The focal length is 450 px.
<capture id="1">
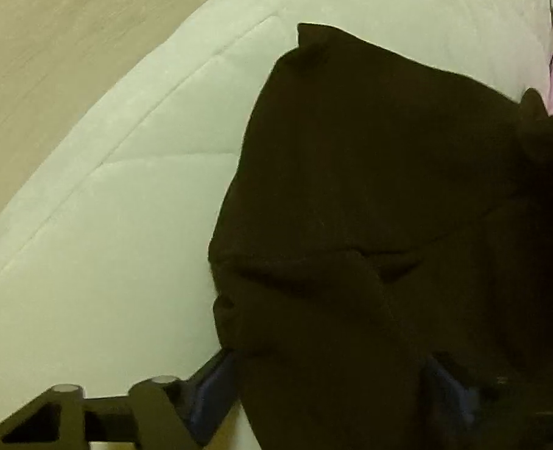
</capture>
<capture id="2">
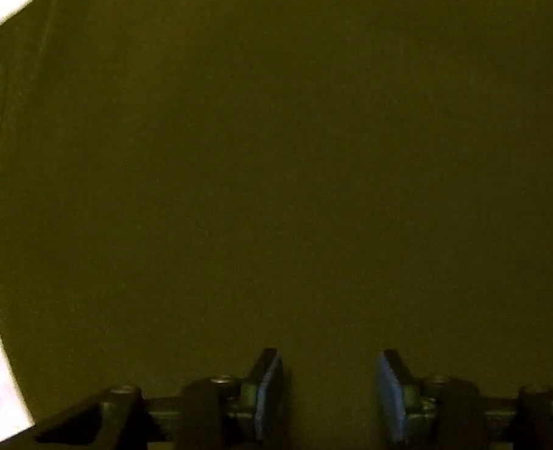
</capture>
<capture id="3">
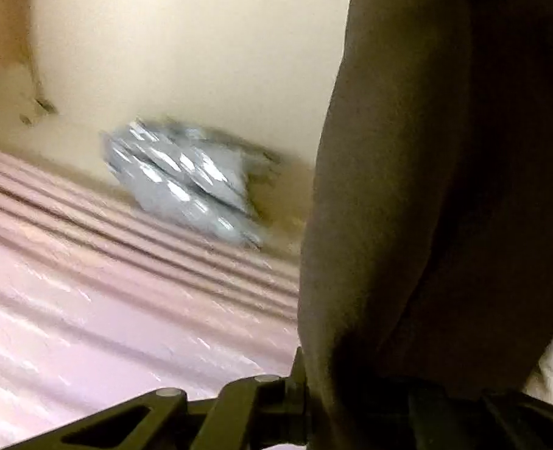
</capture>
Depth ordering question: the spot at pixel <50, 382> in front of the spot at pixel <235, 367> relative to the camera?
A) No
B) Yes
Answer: B)
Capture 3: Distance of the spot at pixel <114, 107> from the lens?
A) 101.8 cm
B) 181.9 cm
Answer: B)
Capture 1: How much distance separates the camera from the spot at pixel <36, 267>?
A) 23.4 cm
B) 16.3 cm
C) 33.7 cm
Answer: A)
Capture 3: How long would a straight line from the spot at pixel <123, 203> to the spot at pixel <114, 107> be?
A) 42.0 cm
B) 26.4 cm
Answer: A)
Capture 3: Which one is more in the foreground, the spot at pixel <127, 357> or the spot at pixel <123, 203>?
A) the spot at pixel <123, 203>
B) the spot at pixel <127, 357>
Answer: B)
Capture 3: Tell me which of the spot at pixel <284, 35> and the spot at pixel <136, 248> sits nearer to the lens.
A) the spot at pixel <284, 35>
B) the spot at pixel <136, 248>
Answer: A)
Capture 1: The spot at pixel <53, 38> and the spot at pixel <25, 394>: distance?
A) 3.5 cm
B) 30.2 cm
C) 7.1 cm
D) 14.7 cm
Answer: B)
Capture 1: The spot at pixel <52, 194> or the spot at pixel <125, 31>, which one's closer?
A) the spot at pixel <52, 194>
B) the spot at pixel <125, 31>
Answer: A)
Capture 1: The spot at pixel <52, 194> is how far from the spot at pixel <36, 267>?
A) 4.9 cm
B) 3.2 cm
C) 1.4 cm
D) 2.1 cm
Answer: A)
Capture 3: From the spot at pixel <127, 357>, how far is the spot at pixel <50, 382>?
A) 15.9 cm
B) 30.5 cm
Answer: B)
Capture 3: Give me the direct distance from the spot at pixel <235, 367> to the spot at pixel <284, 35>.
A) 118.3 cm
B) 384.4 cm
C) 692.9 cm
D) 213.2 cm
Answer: A)
